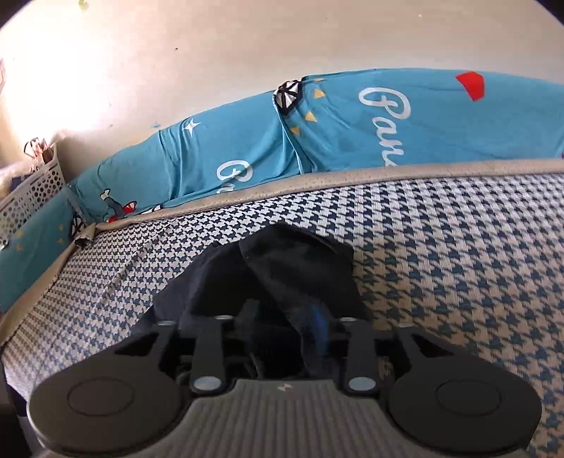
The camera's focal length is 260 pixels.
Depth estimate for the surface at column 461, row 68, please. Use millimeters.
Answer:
348 millimeters
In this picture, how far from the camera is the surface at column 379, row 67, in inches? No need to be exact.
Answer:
16 inches
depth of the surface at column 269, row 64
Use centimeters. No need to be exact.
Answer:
44 centimeters
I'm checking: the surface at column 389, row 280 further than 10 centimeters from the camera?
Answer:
yes
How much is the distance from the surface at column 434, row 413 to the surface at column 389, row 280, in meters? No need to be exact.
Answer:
0.22 meters
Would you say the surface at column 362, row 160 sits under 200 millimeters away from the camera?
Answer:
no
